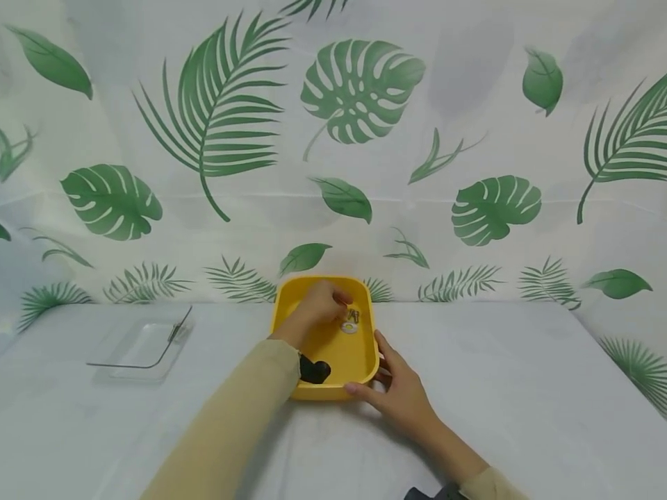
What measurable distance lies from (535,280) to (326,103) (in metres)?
0.545

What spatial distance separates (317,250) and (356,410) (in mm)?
286

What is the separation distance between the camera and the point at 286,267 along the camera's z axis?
62.1 centimetres

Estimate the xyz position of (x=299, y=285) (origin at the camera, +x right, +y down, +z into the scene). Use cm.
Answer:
(-5.8, 6.8, 57.8)

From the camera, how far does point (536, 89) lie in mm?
413

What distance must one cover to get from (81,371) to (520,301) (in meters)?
0.795

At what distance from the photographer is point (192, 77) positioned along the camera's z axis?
409 millimetres

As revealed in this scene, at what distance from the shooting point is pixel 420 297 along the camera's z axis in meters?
0.673

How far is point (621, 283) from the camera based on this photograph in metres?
0.557

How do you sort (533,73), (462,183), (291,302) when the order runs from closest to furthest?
(533,73) → (462,183) → (291,302)

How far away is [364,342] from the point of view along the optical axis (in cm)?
57.2

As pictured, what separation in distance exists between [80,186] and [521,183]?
0.656 meters

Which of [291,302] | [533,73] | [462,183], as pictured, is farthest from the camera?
[291,302]

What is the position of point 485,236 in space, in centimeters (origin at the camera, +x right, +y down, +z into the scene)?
(26.2, -2.6, 56.8)

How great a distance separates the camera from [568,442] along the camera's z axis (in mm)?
437

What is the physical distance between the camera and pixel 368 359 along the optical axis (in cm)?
53.8

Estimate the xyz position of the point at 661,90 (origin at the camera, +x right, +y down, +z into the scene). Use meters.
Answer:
(0.432, -0.232, 0.427)

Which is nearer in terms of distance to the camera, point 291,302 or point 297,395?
point 297,395

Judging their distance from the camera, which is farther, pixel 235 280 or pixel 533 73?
pixel 235 280

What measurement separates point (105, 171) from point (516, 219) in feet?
2.088

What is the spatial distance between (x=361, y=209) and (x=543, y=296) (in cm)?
45.7

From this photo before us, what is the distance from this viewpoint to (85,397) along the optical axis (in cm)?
49.5

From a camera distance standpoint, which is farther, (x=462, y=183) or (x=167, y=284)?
(x=167, y=284)
